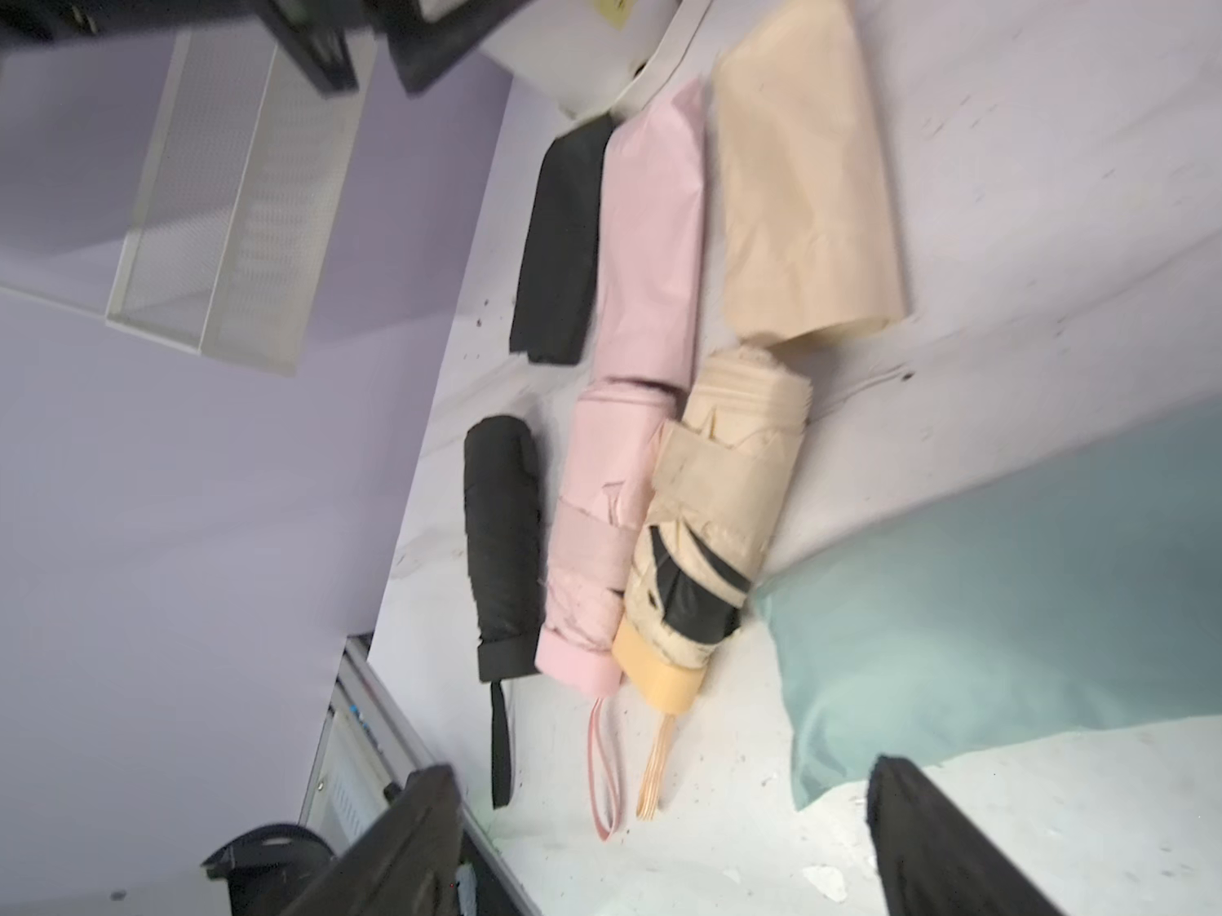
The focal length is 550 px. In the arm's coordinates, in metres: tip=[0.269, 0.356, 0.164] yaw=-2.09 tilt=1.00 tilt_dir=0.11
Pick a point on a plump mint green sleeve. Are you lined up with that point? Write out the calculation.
Plump mint green sleeve: pixel (1078, 608)
Spot straight below the gripper: (940, 725)
Gap right in the picture ≈ 0.047 m
Gap up in the picture ≈ 0.036 m
Picture right, in the arm's axes = (cos(yaw), sin(yaw)) = (cos(-2.09), sin(-2.09)) = (-0.496, -0.868)
Picture up, in the arm's axes = (-sin(yaw), cos(yaw)) = (0.868, -0.496)
Move = gap right × picture right + gap up × picture up = 0.047 × (-0.496, -0.868) + 0.036 × (0.868, -0.496) = (0.008, -0.059) m
Target = tip + move = (0.269, 0.356) + (0.008, -0.059) = (0.277, 0.297) m
Distance to move = √(0.008² + (-0.059)²) = 0.060 m
Lined up (within 0.02 m)? 0.060 ≥ 0.02, so no
